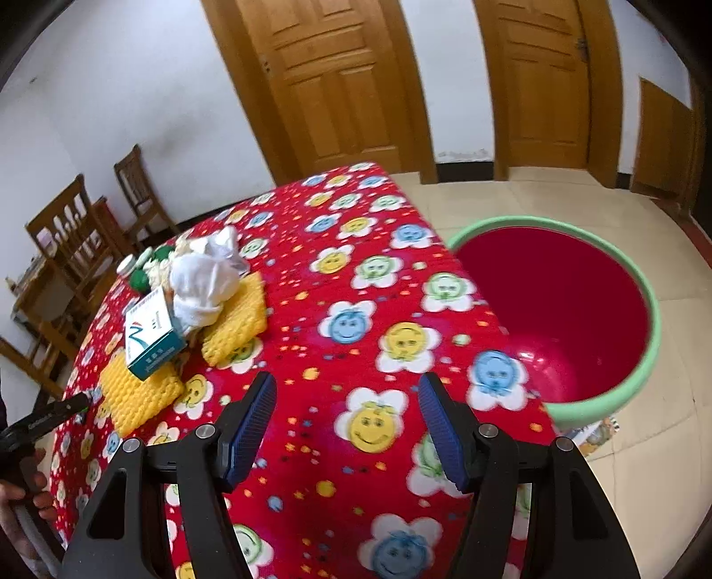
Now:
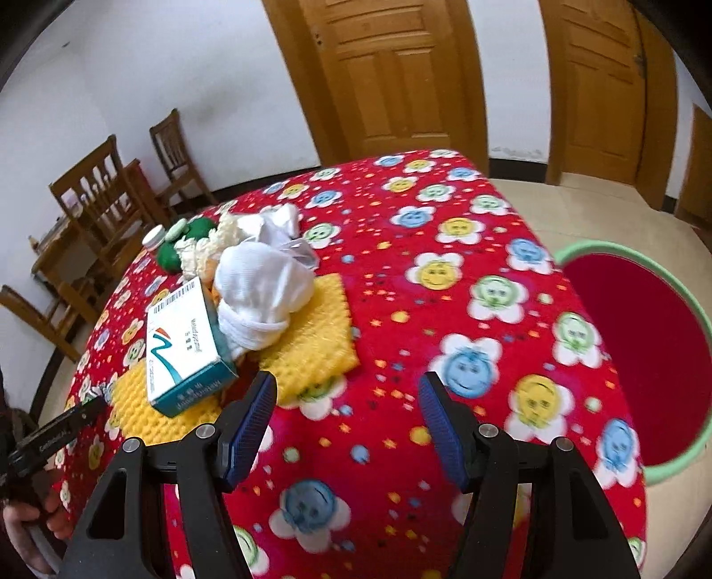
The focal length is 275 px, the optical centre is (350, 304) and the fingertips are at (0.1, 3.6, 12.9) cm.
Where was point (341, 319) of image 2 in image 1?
[257, 300]
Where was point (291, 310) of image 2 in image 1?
[223, 298]
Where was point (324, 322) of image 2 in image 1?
[246, 305]
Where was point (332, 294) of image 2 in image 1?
[253, 285]
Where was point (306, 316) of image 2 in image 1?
[235, 303]
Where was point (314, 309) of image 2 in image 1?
[241, 298]
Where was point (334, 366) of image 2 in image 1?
[248, 330]
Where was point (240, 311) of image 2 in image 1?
[187, 300]
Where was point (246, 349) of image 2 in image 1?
[193, 327]
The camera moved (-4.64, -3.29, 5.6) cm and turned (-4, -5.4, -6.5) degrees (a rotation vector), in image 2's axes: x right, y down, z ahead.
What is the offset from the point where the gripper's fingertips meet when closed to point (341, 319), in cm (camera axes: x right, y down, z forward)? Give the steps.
Same point in image 1: (257, 300)
Lens distortion: too large to triangulate
Estimated depth ≈ 15.5 cm
Right of the camera = (x − centre x) × depth / focal length = (341 − 350) × 15.5 / 275 = -0.5 cm
Down from the camera = (y − centre y) × depth / focal length = (319 − 304) × 15.5 / 275 = 0.8 cm
From the fingertips = (right, down, depth) − fingertips = (-0.5, 0.8, 15.5) − (0.1, 3.6, 12.9) = (-0.6, -2.8, 2.6) cm
Between the fingers? no
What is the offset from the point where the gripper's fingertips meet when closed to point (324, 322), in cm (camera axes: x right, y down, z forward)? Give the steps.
Same point in image 1: (246, 305)
Lens distortion: too large to triangulate
Estimated depth ≈ 15.6 cm
Right of the camera = (x − centre x) × depth / focal length = (324 − 350) × 15.6 / 275 = -1.5 cm
Down from the camera = (y − centre y) × depth / focal length = (322 − 304) × 15.6 / 275 = 1.0 cm
From the fingertips = (right, down, depth) − fingertips = (-1.5, 1.0, 15.6) − (0.1, 3.6, 12.9) = (-1.6, -2.6, 2.7) cm
Between the fingers? no
